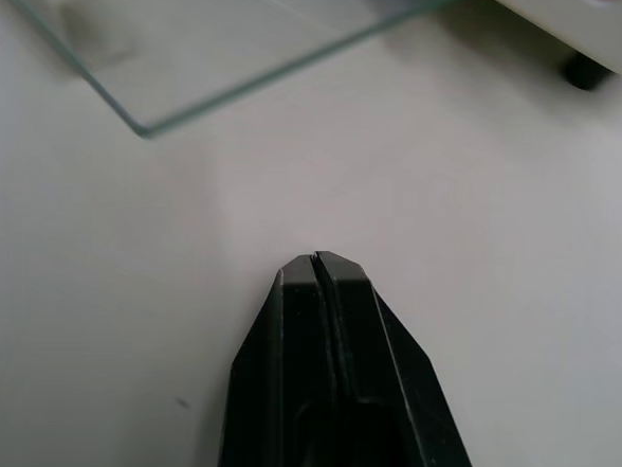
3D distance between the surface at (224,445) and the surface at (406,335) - 3.3 cm.
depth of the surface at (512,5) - 14.4 cm.
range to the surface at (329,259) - 8.8 cm.
